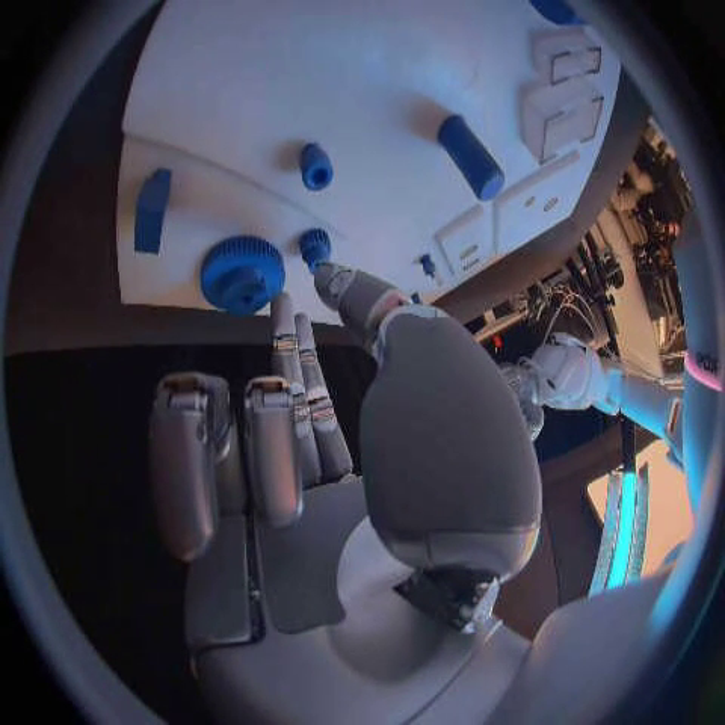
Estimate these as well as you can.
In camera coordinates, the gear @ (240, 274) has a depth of 11.3 cm.
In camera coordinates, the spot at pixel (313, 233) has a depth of 12.6 cm.
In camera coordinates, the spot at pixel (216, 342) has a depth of 20.8 cm.
